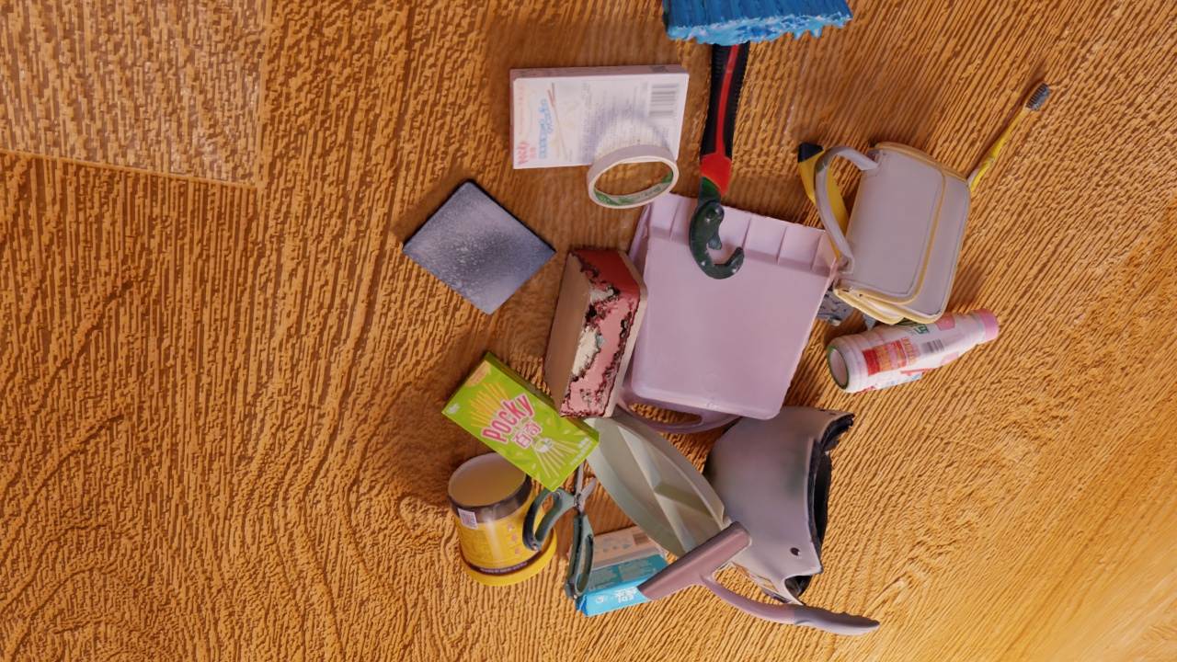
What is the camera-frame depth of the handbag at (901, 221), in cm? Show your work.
Opposite edges: (889, 141), (889, 324)
Actual size parallel to the image plane ≈ 18.0 cm
Apparent size = 324 - 141 = 183 px
Focal length ≈ 840 px
Depth = focal length * actual size / apparent size = 840 * 18.0 / 183 = 82.6 cm
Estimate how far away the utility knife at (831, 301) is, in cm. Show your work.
Opposite edges: (802, 143), (846, 318)
Actual size parallel to the image plane ≈ 18.3 cm
Apparent size = sqrt((846 - 802)^2 + (318 - 143)^2) = 180 px
Depth = focal length * actual size / apparent size = 840 * 18.3 / 180 = 85.4 cm
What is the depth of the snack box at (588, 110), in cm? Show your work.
Opposite edges: (511, 118), (684, 113)
Actual size parallel to the image plane ≈ 15.4 cm
Apparent size = sqrt((684 - 511)^2 + (118 - 113)^2) = 173 px
Depth = focal length * actual size / apparent size = 840 * 15.4 / 173 = 74.8 cm
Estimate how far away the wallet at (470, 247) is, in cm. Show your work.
Opposite edges: (432, 213), (521, 286)
Actual size parallel to the image plane ≈ 11.1 cm
Apparent size = sqrt((521 - 432)^2 + (286 - 213)^2) = 115 px
Depth = focal length * actual size / apparent size = 840 * 11.1 / 115 = 81.1 cm
